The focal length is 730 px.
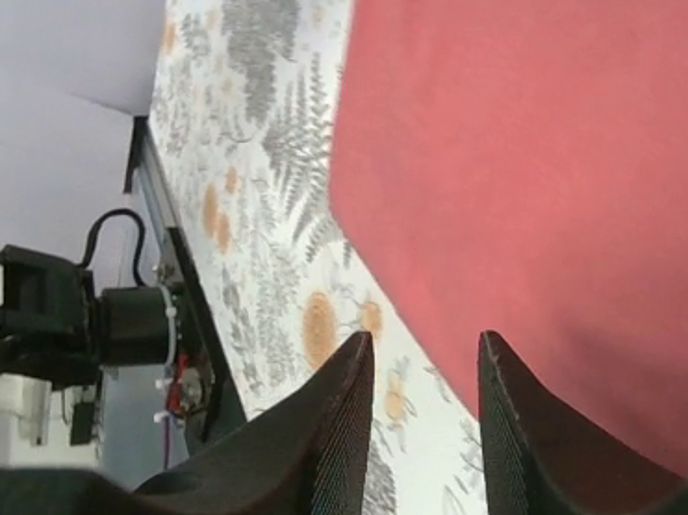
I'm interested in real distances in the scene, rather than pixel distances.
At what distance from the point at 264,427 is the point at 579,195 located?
0.339ft

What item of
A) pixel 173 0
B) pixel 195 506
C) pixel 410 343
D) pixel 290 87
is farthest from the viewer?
pixel 173 0

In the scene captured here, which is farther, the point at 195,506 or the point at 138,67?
the point at 138,67

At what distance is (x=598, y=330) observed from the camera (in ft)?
0.534

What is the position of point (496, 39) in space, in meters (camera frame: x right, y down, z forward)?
(0.042, -0.060, 0.196)

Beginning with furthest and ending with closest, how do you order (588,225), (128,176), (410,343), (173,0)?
1. (128,176)
2. (173,0)
3. (410,343)
4. (588,225)

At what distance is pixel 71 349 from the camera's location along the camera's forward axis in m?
0.532

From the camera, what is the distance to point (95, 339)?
54.8 centimetres

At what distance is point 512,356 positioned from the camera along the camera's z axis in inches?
4.95

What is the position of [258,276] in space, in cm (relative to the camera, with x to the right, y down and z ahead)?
(-5.0, 1.2, 44.6)

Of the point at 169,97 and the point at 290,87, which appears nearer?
the point at 290,87

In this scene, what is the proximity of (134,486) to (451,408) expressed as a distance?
2.133 feet

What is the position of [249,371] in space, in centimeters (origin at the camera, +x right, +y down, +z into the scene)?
(-5.7, 7.0, 45.8)

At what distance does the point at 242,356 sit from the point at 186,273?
152mm

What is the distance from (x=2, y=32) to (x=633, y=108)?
27.22 inches

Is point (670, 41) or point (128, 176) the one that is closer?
point (670, 41)

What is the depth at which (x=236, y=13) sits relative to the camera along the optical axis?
49.4 cm

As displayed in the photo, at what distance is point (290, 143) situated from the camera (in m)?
0.401

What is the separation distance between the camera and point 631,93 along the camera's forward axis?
6.03 inches

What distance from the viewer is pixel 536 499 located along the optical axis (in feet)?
0.225

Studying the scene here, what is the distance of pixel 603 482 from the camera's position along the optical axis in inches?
2.84

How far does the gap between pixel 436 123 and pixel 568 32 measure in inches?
2.24

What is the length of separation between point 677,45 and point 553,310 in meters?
0.068
